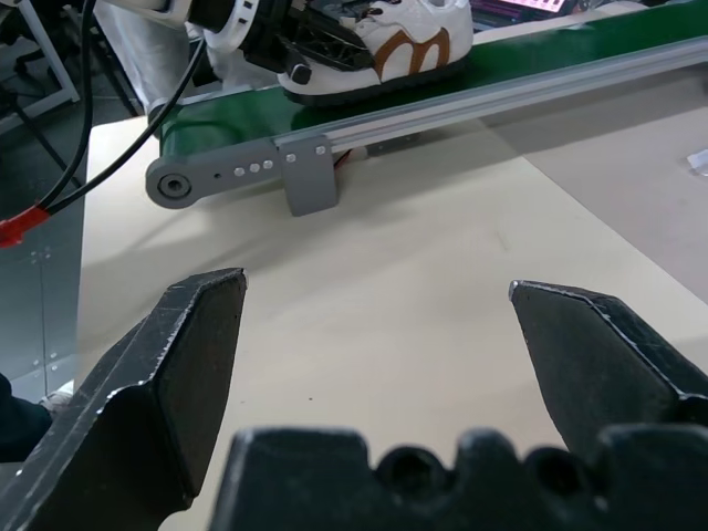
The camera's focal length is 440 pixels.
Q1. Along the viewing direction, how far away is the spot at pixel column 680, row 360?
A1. 6.3 centimeters, roughly.

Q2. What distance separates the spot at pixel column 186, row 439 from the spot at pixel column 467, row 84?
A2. Estimated: 34.1 centimeters.

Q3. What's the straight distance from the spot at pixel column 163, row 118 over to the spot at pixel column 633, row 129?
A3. I'd say 40.9 centimeters.

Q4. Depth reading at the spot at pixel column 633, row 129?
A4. Estimated at 39.3 centimeters.

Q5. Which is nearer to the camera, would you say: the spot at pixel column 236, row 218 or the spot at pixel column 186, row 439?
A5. The spot at pixel column 186, row 439, by the look of it.

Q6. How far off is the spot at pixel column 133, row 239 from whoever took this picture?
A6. It's 34.7 centimeters away.

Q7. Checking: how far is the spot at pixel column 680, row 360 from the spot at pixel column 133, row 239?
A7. Straight line: 36.2 centimeters.

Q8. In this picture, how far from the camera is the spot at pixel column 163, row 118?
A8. Roughly 33.7 centimeters from the viewpoint.

